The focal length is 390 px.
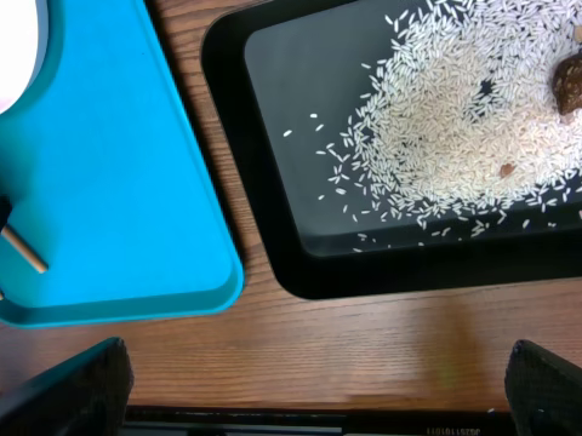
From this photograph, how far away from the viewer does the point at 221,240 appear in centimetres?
32.1

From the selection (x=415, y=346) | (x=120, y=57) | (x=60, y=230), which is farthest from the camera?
(x=60, y=230)

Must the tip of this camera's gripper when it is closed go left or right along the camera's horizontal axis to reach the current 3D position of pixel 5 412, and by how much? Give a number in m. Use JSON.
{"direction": "left", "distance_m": 0.050}

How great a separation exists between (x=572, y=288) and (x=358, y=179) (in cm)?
17.2

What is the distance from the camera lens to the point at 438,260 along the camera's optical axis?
0.272m

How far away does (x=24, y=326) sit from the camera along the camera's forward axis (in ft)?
1.336

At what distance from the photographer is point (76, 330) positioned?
0.421 meters

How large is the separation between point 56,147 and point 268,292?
0.669ft

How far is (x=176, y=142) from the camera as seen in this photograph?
0.952 feet

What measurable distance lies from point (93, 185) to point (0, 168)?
86 millimetres

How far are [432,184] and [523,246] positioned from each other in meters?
0.075

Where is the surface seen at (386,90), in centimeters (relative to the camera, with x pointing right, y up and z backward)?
(5.9, 7.8, -23.7)

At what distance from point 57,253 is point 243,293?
0.178m

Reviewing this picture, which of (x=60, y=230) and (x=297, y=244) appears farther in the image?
(x=60, y=230)

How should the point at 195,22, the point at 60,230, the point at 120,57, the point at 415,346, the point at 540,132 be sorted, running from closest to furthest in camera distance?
the point at 540,132 < the point at 195,22 < the point at 120,57 < the point at 415,346 < the point at 60,230

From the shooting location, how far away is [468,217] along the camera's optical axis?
10.25 inches

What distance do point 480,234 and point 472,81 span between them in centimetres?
10.4

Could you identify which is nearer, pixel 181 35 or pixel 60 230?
pixel 181 35

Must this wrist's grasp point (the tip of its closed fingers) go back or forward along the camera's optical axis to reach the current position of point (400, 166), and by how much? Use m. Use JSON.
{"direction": "forward", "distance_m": 0.161}

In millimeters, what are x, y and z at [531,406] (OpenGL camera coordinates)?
(52, -41, -81)

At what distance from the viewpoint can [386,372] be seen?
346 mm

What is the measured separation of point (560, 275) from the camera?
0.761ft

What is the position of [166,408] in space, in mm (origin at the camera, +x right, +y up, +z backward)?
(-138, -214, -448)

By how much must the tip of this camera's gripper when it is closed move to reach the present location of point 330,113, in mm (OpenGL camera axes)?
(20, 102, -157)

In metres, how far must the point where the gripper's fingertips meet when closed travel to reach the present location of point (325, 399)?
0.319

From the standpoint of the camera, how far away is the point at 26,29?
27.0 centimetres

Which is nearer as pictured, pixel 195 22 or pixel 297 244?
pixel 195 22
